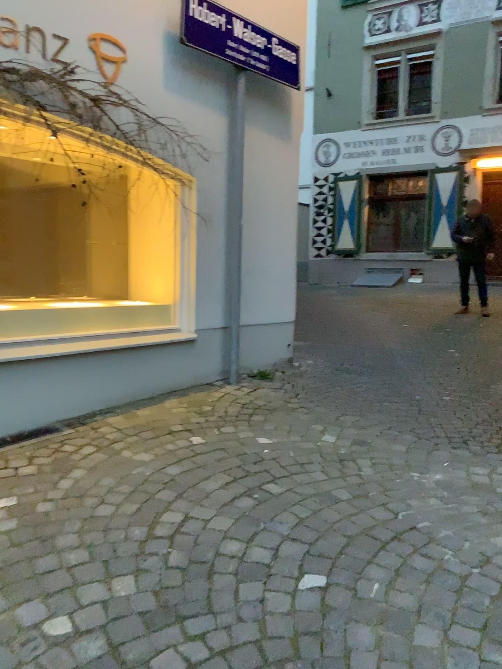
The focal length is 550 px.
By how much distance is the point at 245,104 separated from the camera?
14.4 ft

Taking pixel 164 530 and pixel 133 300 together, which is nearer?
pixel 164 530

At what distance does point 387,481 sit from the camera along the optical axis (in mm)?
2752

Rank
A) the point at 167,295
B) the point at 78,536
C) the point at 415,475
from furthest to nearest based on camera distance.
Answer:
the point at 167,295, the point at 415,475, the point at 78,536

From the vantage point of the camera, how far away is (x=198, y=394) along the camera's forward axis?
3.97 meters

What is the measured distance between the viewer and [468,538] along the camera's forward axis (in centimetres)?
222

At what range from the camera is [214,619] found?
1.74 metres

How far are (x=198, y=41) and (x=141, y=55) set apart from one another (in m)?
0.44

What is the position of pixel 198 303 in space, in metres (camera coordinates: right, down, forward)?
(-0.39, -0.18, 4.25)

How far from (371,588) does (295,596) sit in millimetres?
265

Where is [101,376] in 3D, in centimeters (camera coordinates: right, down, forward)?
(-96, 32, 360)

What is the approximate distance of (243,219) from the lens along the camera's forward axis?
447 cm

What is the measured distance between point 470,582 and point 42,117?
3.05 m

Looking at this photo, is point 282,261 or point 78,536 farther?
point 282,261

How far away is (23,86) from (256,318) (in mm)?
2476

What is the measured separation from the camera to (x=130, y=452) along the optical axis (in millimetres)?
2922

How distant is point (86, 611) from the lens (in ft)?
5.75

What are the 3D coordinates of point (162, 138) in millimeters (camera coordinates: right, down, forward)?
(-575, -1236, 3633)

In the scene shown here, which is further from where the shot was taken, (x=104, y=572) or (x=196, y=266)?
(x=196, y=266)

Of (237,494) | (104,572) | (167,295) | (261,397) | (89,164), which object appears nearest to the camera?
(104,572)

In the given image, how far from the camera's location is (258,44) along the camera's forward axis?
13.5 feet

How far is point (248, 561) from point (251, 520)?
0.29 m

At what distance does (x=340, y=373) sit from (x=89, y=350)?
7.16 ft
